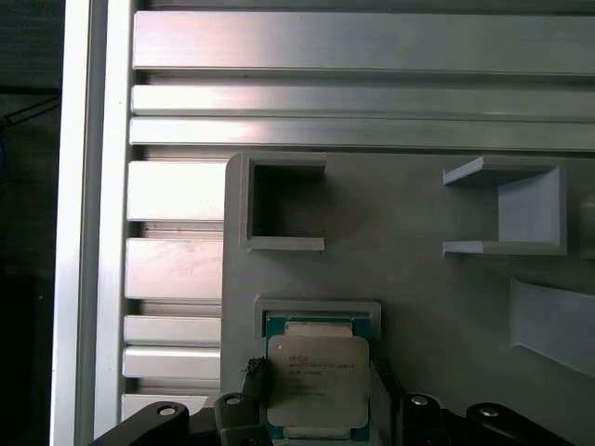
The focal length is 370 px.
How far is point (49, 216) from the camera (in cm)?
104.7
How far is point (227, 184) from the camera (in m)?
0.184
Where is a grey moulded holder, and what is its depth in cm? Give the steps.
Position in the image: (532, 186)
Edge pixels: (504, 157), (504, 254)
Size in pixels = 254 - 157 = 97 px
Real size ≈ 3.8 cm
Distance = focal length * real size / size in pixels = 370 * 3.8 / 97 = 14.5 cm
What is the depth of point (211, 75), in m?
0.194
